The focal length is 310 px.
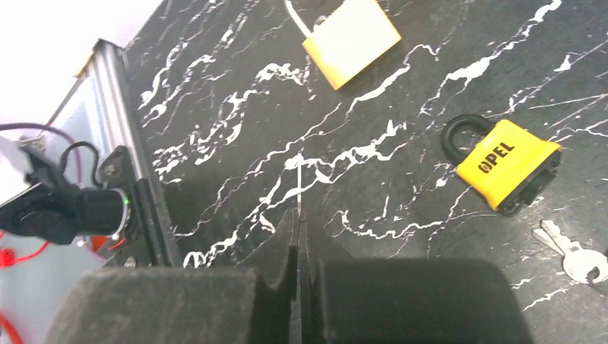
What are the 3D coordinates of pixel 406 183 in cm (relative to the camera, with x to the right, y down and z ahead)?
(7.8, 0.7, 23.9)

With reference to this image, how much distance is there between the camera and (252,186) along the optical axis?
0.32 meters

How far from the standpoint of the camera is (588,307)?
17.6 centimetres

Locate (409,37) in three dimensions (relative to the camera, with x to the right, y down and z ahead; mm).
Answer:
(86, -113, 253)

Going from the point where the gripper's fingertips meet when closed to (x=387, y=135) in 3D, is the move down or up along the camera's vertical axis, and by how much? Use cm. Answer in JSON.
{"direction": "up", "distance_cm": 5.0}

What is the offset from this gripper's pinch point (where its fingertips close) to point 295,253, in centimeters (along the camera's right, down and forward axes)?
(0.5, 0.5, -6.0)

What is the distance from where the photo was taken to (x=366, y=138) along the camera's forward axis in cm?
26.0

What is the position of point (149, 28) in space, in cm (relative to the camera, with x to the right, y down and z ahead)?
(-23.6, -22.3, 46.8)

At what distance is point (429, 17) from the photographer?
0.25m

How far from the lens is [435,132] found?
9.19 inches

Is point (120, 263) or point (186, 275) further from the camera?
point (120, 263)

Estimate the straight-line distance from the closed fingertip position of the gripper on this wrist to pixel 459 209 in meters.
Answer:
0.14

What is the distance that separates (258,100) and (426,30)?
0.17m

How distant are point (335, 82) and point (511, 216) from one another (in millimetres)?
165

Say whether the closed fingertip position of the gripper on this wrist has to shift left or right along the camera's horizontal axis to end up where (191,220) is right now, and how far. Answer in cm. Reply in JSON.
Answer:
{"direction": "left", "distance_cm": 12.4}

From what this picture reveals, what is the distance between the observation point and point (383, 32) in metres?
0.25

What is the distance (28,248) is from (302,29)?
0.66 meters

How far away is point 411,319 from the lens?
30 millimetres

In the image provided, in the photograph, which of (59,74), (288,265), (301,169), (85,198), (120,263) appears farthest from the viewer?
(59,74)

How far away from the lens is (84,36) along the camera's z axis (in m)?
0.51

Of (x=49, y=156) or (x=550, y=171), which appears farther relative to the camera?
(x=49, y=156)

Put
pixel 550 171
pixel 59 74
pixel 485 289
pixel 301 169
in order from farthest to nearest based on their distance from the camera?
1. pixel 59 74
2. pixel 301 169
3. pixel 550 171
4. pixel 485 289

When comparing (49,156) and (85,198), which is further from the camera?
(49,156)

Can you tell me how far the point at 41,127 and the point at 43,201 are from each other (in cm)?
37.6

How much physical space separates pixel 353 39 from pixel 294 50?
7.7 cm

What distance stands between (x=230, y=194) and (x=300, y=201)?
0.09 m

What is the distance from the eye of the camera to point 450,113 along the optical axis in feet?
0.75
